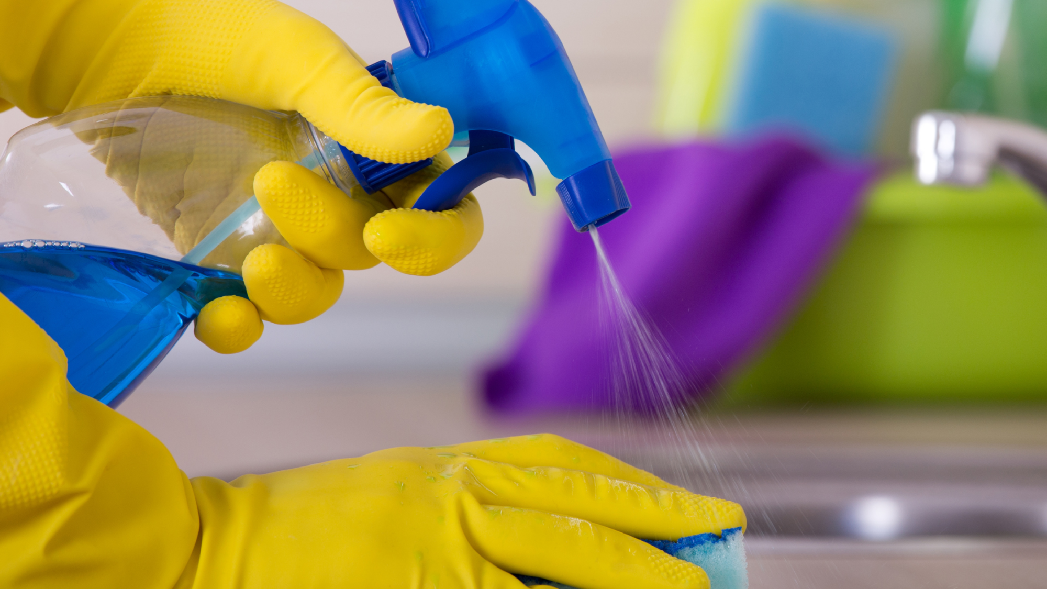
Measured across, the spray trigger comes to 16 millimetres.
